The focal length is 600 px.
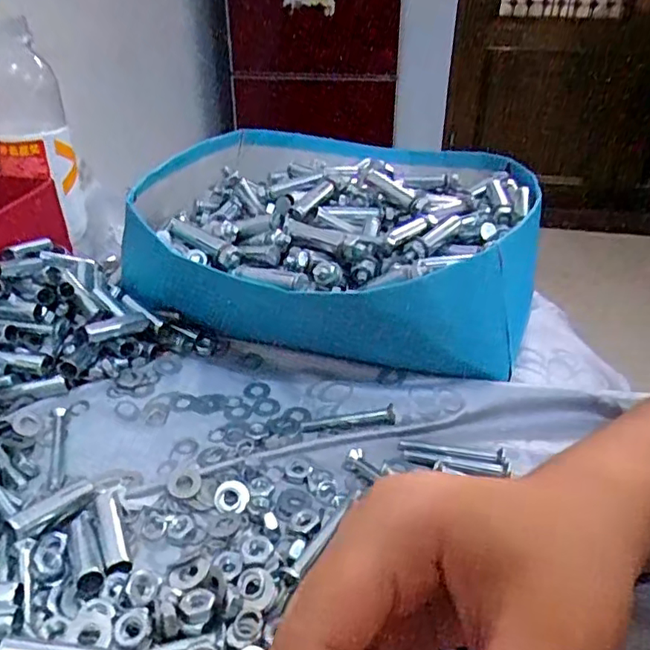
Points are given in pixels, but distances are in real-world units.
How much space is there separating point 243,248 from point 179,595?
19.6 centimetres

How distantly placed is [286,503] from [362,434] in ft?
0.201

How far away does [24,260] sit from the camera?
402 millimetres

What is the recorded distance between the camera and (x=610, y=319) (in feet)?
2.385

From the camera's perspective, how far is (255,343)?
40.8 centimetres

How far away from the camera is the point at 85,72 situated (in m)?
1.108

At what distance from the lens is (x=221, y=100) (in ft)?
4.105

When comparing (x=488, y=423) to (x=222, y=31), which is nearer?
(x=488, y=423)

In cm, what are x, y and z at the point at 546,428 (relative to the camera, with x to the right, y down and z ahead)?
(12.7, 6.0, 34.2)

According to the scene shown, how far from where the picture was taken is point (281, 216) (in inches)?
14.89

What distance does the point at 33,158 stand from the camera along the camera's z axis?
1.592ft

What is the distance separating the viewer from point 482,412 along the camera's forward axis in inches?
13.46

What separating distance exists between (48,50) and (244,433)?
40.49 inches

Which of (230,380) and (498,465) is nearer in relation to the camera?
(498,465)

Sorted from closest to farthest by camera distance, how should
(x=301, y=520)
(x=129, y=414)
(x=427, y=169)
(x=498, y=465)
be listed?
(x=301, y=520) → (x=498, y=465) → (x=129, y=414) → (x=427, y=169)

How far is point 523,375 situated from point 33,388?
0.300m

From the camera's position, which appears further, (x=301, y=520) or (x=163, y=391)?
(x=163, y=391)

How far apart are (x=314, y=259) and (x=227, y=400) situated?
0.331 ft

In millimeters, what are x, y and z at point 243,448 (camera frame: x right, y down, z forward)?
(-44, 66, 320)

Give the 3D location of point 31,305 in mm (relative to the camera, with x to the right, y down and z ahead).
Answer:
(-178, -12, 362)

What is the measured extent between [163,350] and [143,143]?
108.0 cm

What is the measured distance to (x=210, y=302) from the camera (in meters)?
0.384

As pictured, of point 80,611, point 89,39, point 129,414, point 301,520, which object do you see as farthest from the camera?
point 89,39
